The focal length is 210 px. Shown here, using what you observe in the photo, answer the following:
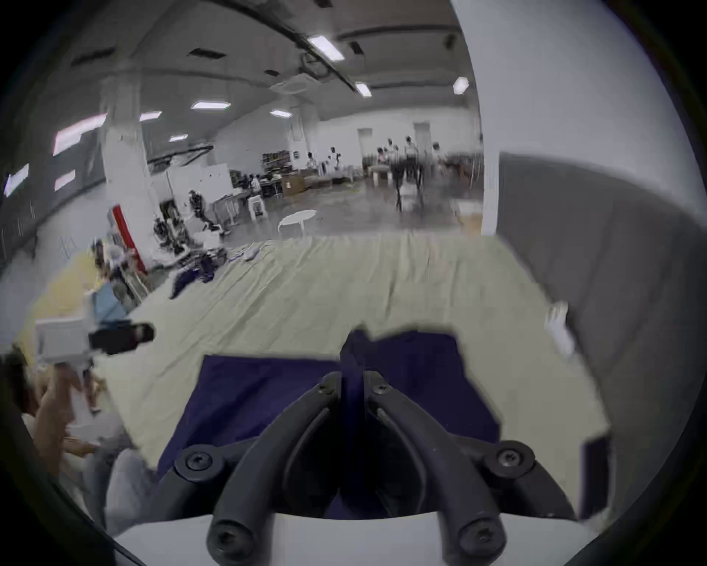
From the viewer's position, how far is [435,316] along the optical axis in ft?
1.47

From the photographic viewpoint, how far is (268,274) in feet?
2.62

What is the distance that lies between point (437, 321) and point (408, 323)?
0.217 ft

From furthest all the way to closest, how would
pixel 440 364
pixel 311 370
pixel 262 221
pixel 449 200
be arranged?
pixel 262 221
pixel 449 200
pixel 311 370
pixel 440 364

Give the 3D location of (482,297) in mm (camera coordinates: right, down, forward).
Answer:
(321, 35, 459)

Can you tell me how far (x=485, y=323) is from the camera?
39.6cm

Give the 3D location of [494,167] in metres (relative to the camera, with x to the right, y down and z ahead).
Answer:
(0.737, -0.606, 0.826)

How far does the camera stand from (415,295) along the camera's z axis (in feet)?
1.71

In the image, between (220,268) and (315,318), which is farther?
(220,268)

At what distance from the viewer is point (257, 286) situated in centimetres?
74.3

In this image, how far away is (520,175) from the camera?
475 millimetres

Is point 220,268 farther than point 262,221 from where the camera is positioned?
No

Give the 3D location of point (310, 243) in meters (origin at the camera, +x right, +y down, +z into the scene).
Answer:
(-0.203, -0.190, 0.975)

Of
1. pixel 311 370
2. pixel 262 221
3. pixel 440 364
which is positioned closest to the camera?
pixel 440 364

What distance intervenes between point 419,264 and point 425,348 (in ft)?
1.07

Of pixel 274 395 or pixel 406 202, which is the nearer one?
pixel 274 395

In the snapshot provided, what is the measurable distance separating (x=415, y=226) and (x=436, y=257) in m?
1.69

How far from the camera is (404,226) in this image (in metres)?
2.25

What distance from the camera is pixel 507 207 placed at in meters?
0.63

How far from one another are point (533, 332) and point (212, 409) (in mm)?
714

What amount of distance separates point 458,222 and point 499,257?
173.7 centimetres

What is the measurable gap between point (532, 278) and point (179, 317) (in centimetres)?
128.9

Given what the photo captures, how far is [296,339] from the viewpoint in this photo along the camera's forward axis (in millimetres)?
481
